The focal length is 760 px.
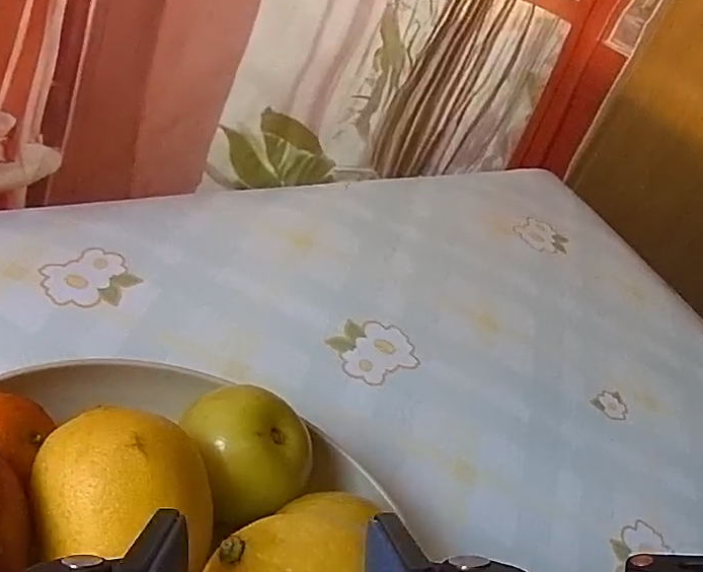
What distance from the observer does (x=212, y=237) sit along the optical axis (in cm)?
38.3

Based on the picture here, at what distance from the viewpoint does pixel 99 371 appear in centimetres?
25.6

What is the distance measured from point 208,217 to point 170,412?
16.0cm

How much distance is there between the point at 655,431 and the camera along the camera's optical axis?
0.40m

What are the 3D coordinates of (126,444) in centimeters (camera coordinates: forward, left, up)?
(19.4, 6.0, -4.2)

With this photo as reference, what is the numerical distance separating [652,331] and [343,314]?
22.9cm

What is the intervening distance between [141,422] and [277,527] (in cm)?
4.8

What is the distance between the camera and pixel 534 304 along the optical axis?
0.44 m

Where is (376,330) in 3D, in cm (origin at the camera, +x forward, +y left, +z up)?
(37.3, -1.2, -2.1)

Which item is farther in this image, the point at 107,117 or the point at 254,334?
the point at 107,117

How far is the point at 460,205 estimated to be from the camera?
1.653 ft

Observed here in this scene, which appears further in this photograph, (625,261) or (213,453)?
(625,261)

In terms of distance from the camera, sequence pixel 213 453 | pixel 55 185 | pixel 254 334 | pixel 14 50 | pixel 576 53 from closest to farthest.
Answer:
pixel 213 453 < pixel 254 334 < pixel 14 50 < pixel 55 185 < pixel 576 53

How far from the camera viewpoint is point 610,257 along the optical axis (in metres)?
0.53

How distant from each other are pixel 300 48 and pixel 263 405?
0.32m

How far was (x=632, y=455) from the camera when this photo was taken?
0.37 m

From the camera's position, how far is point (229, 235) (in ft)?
1.27

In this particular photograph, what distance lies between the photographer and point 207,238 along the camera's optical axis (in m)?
0.38

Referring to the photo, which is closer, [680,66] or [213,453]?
[213,453]

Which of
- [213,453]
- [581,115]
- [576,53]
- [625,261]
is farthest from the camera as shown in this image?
[581,115]

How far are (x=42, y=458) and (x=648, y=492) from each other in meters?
0.30

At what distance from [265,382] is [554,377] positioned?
0.17 meters

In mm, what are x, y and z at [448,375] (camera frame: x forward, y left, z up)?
(367, -47, -43)
